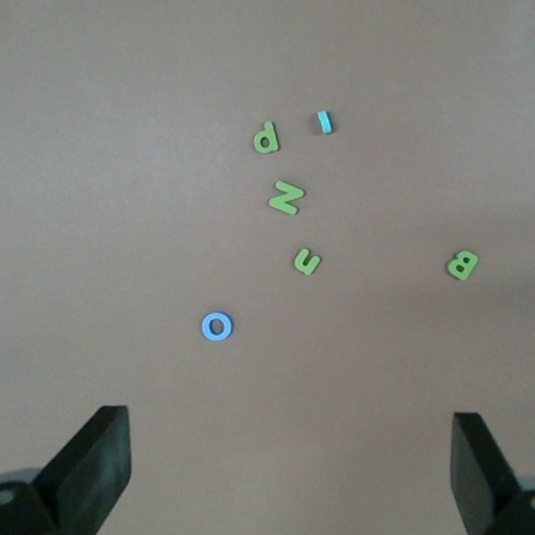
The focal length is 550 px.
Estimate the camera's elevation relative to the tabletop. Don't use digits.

six hundred fourteen millimetres

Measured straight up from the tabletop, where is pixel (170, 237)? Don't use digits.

zero millimetres

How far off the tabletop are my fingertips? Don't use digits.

four hundred fifty-six millimetres

